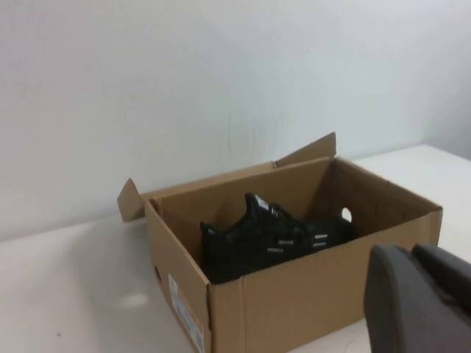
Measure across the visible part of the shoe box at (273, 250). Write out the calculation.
Real size ≈ 37.8 cm
Endpoints: (156, 277), (441, 212)
Apparent size = sqrt((441 - 156)^2 + (277 - 212)^2) = 292 px
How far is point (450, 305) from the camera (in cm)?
8.1
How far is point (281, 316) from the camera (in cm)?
48.6
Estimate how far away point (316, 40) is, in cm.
86.1
